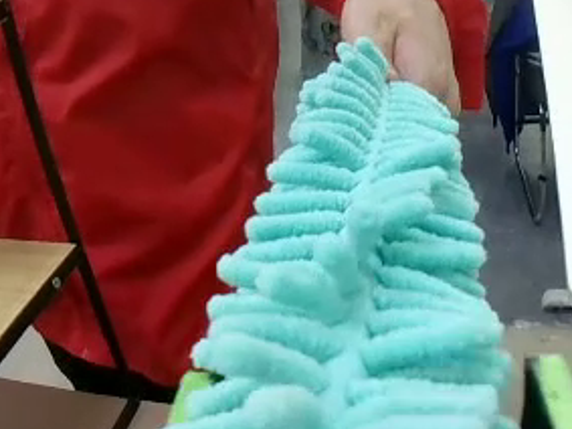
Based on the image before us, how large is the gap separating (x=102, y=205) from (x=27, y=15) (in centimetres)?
17.7

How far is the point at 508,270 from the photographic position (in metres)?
1.89

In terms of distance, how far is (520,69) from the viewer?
204.2 centimetres

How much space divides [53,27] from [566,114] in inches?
26.44

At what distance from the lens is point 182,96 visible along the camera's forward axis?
605 millimetres

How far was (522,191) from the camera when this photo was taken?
7.197ft

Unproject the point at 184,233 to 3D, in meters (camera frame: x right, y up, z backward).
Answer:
(-0.091, -0.018, -0.650)

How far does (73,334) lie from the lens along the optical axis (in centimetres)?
76.6

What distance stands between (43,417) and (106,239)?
0.17 metres

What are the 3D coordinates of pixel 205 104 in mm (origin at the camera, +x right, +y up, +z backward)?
(-69, 93, -614)

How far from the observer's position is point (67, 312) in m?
0.75

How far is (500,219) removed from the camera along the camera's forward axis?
6.882 feet

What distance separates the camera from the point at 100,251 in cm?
65.7

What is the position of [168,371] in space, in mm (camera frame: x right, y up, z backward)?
(-118, -157, -714)

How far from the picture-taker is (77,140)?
60.7 cm

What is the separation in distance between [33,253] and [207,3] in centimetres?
24.1
